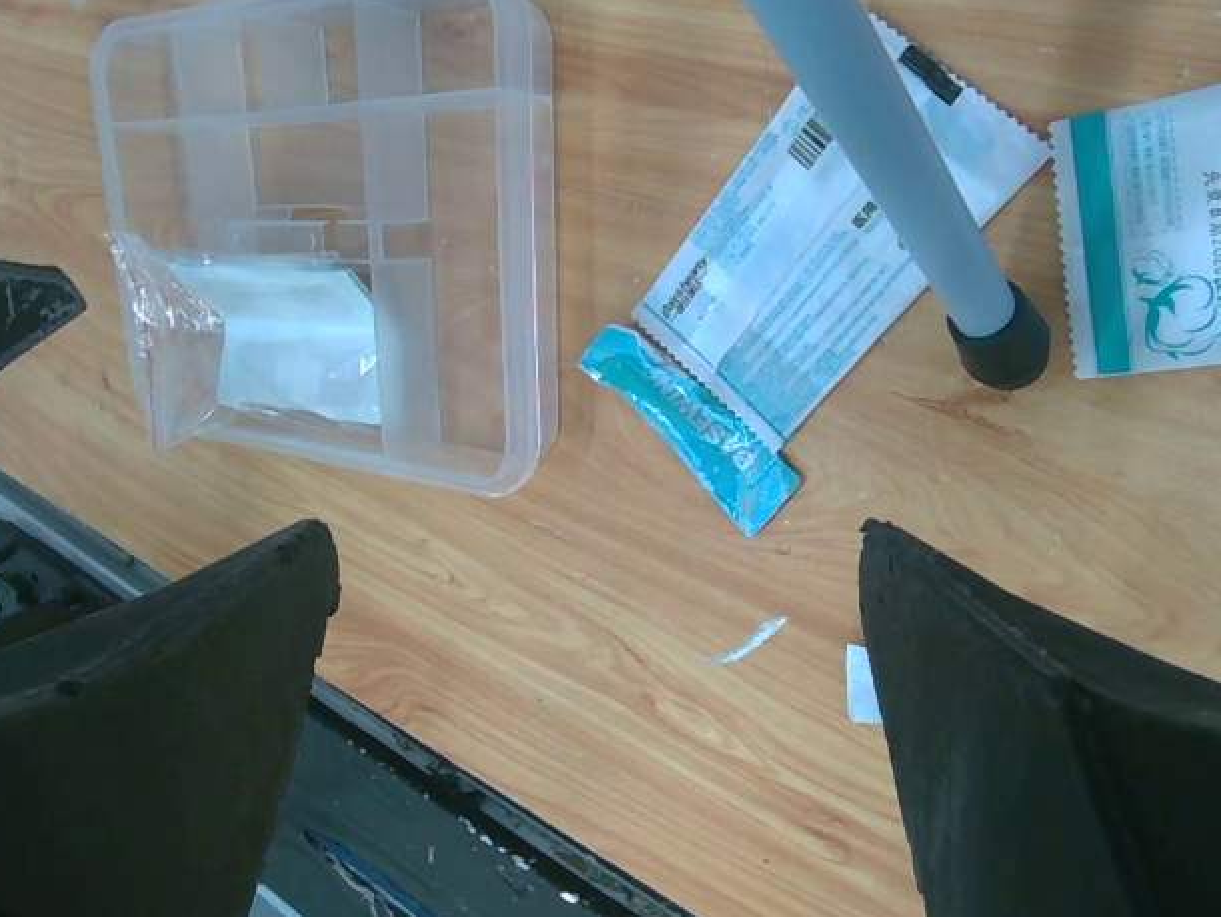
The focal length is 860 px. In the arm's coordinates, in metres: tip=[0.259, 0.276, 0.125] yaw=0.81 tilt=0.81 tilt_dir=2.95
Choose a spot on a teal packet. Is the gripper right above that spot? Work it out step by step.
Teal packet: pixel (739, 471)
Going straight down, the gripper lands at: (794, 429)
Gap right in the picture ≈ -0.015 m
Gap up in the picture ≈ -0.014 m
Picture right, in the arm's axes = (cos(yaw), sin(yaw)) = (cos(0.81), sin(0.81)) = (0.689, 0.724)
Picture up, in the arm's axes = (-sin(yaw), cos(yaw)) = (-0.724, 0.689)
Move = gap right × picture right + gap up × picture up = -0.015 × (0.689, 0.724) + (-0.014) × (-0.724, 0.689) = (0.000, -0.021) m
New position = tip + move = (0.259, 0.276) + (0.000, -0.021) = (0.259, 0.255) m
Distance to move = √(0.000² + (-0.021)²) = 0.021 m
Lined up (within 0.02 m)? 0.021 ≥ 0.02, so no
